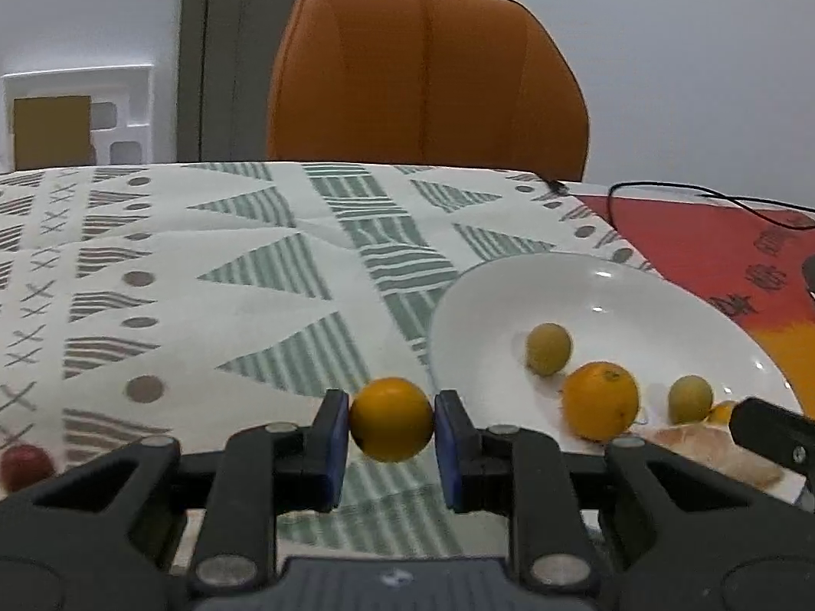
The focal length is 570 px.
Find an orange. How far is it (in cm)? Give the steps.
Position in the image: (391, 419)
Endpoints: (391, 377), (391, 462)
Size in the image = 462 - 377 = 85 px
True size ≈ 2.2 cm
Distance = focal length · true size / size in the image = 570 · 2.2 / 85 = 14.8 cm
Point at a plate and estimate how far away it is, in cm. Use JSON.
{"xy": [476, 293], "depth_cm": 29.8}
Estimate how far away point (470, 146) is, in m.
0.814
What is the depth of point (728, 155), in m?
0.875
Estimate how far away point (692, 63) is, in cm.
92.2
